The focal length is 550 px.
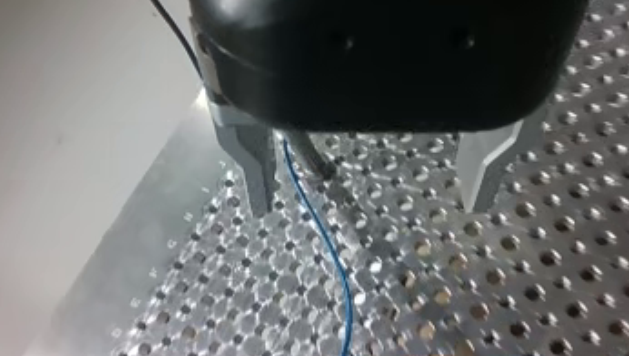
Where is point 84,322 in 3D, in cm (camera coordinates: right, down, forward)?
(-14.1, 8.9, 34.3)

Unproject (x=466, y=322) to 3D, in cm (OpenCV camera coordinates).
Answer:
(7.7, 7.3, 27.7)

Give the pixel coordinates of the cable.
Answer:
(326,237)

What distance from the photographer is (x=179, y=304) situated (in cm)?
32.9

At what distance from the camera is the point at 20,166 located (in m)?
1.402

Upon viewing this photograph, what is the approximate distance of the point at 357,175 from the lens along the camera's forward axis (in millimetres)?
329

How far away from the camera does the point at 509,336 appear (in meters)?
0.269

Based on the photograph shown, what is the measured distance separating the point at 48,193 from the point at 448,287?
4.175ft

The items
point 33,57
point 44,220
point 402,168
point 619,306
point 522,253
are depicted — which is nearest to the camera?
point 619,306

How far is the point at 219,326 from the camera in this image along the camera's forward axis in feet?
1.039

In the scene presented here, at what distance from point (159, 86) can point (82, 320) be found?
1111mm

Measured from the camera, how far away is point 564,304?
26.7cm

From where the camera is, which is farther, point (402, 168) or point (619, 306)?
point (402, 168)

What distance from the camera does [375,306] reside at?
29.5 cm

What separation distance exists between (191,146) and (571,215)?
0.238 meters

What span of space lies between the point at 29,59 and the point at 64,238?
58.7cm

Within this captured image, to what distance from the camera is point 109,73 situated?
1446 millimetres

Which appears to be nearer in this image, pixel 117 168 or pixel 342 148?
pixel 342 148
